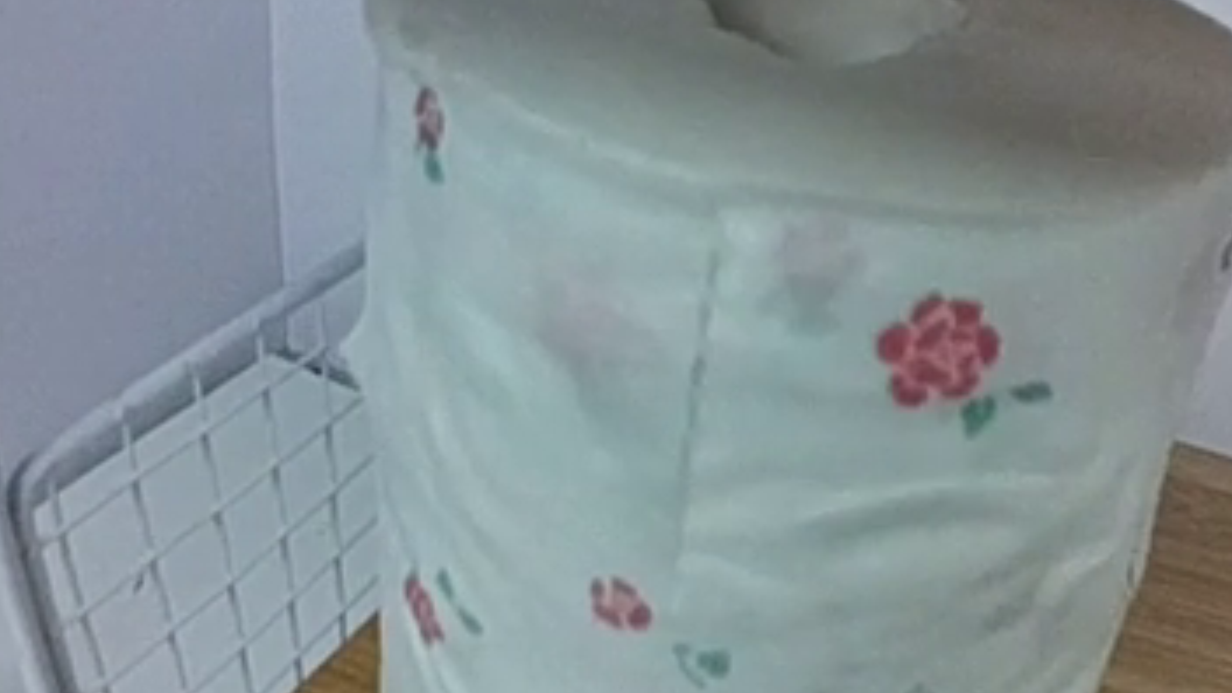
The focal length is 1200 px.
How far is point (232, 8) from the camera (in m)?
0.630
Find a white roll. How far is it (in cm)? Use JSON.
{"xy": [813, 232], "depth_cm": 8.0}
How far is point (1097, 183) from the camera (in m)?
0.082
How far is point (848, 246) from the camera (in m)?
0.080
